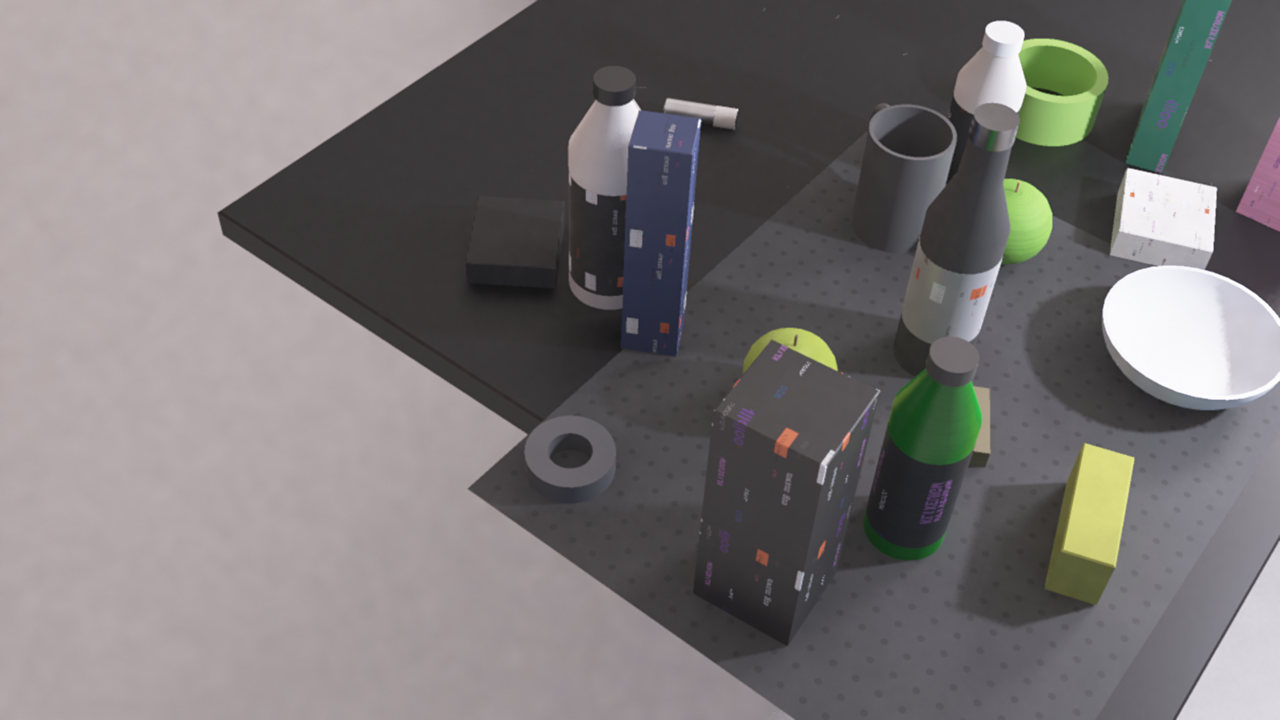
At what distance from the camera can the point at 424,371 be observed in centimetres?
213.7

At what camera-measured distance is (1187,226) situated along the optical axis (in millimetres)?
1174

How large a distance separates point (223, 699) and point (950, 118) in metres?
1.150

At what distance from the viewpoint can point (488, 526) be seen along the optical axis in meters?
1.952

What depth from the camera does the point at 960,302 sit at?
3.359 ft

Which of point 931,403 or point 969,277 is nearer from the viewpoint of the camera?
point 931,403

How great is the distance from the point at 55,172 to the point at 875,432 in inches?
71.85

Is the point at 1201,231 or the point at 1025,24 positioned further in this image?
the point at 1025,24

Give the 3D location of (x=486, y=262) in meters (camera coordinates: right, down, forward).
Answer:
(-0.122, -0.077, 1.126)

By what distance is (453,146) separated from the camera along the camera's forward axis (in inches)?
49.44

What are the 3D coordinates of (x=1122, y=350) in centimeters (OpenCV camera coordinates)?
(37.5, -0.7, 110.5)

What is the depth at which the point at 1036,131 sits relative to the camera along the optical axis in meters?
1.276

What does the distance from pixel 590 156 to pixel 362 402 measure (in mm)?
1151

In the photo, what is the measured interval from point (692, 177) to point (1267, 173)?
21.08 inches

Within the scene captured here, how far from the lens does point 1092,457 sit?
984 mm

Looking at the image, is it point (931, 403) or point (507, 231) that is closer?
point (931, 403)

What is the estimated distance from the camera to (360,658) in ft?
5.935
